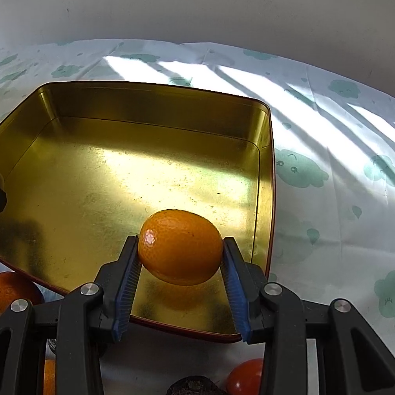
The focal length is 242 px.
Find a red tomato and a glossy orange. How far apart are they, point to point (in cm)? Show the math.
Red tomato: pixel (245, 382), depth ≈ 8.7 cm
Glossy orange: pixel (180, 247), depth ≈ 9.6 cm
Gap across the image ≈ 8.1 cm
Depth gap = 9.6 - 8.7 = 0.9 cm
Straight-line distance = √(gap across the image² + depth gap²) = √(8.1² + 0.9²) = 8.1 cm
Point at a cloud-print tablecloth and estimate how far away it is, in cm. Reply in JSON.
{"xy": [378, 213], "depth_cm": 17.0}
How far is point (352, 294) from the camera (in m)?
0.129
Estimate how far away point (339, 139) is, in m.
0.233
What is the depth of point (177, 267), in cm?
9.5
